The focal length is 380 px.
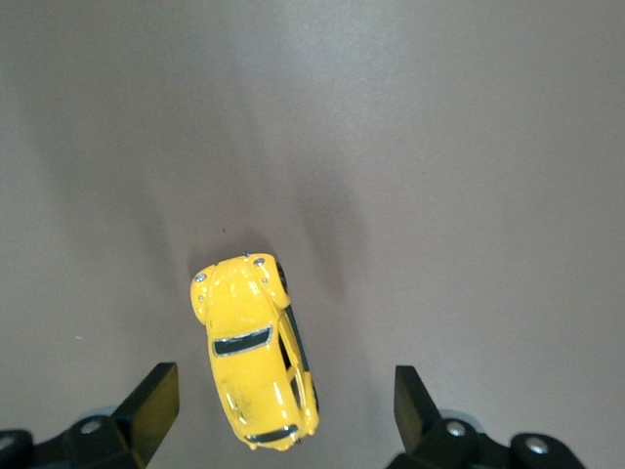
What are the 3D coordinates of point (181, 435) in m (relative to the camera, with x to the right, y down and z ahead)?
(-0.077, 0.115, 0.216)

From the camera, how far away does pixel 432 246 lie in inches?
8.19

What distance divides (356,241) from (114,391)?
162mm

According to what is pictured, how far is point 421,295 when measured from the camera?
0.210 meters

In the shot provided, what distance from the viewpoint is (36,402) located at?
213 millimetres

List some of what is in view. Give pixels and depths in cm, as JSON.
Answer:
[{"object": "car", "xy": [252, 349], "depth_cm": 17.8}]

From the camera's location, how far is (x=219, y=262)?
19.8cm

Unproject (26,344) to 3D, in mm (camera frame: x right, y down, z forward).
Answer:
(-162, 61, 211)

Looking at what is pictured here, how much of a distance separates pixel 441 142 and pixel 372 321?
0.346 ft

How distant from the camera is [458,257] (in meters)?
0.208

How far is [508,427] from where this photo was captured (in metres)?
0.216

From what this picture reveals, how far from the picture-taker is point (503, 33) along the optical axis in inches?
7.82

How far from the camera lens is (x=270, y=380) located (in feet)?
0.584

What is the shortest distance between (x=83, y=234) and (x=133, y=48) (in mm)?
104

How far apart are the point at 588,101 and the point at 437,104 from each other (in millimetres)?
81
